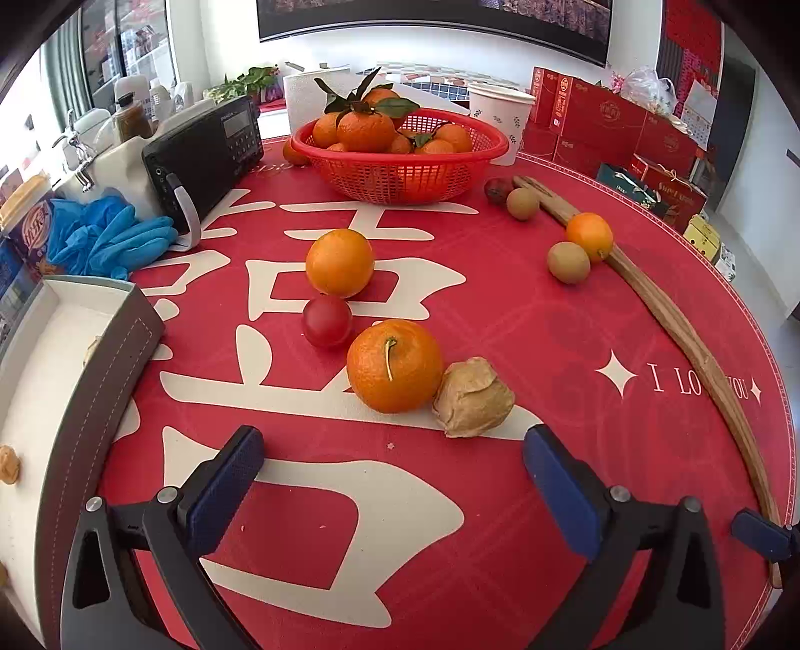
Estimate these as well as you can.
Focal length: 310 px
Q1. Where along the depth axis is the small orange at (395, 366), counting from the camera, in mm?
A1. 99 mm.

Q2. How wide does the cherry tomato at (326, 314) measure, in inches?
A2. 0.8 in.

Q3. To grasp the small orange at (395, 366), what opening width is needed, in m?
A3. 0.033 m.

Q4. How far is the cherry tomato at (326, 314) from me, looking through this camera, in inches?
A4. 5.0 in.

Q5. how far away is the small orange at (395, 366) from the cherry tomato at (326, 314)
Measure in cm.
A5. 4.4 cm.

